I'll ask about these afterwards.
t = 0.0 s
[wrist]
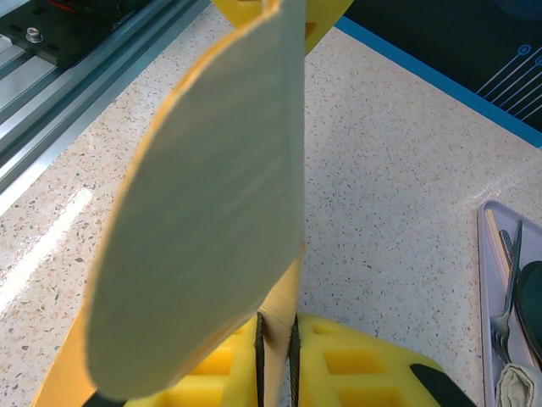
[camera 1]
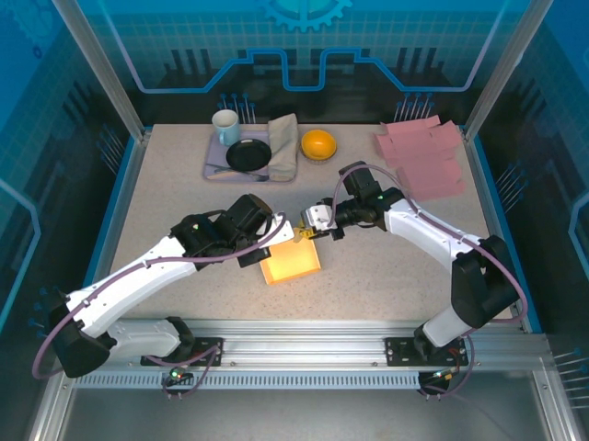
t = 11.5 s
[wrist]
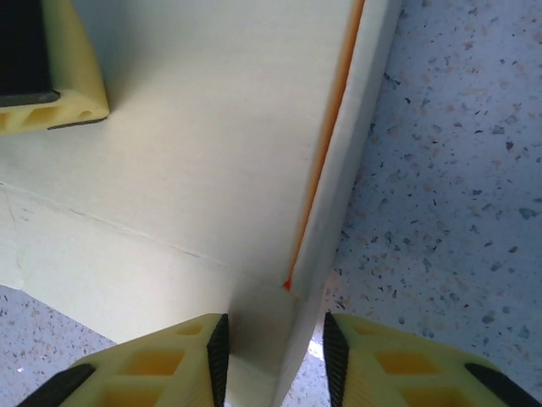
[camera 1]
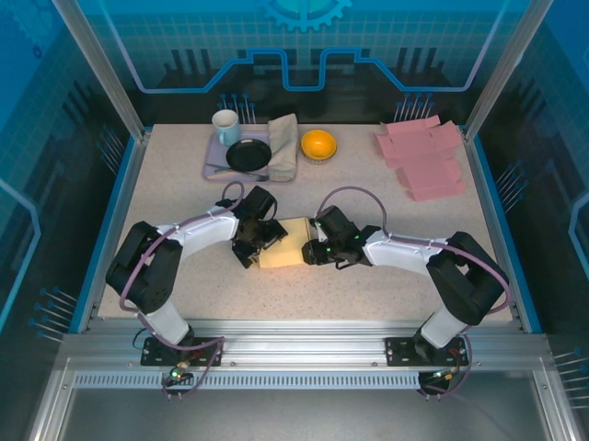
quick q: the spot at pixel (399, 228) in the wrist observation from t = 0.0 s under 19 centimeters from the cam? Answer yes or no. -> no
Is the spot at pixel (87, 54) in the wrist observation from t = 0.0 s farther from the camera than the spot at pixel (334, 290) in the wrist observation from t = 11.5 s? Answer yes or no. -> yes
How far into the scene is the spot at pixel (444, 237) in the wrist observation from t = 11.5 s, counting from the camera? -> 10.7 centimeters
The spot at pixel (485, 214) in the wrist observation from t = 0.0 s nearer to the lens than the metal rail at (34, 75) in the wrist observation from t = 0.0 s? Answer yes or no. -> no
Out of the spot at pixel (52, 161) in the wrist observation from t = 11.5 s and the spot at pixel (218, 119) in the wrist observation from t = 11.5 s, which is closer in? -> the spot at pixel (218, 119) in the wrist observation from t = 11.5 s
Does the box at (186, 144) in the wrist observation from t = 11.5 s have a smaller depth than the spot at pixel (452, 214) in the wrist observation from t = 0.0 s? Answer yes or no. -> yes
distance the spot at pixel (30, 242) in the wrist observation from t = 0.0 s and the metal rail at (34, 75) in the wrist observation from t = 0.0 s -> 16.6 centimeters
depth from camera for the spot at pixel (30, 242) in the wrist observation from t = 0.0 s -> 23.4 centimeters
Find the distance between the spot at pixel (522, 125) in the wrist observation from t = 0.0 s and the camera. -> 64.6 centimeters
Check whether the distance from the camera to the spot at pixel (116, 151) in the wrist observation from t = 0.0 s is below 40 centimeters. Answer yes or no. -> yes
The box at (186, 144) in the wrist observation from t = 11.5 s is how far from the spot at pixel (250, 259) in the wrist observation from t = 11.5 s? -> 4.0 centimeters
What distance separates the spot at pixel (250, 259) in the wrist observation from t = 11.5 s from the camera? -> 9.5 centimeters
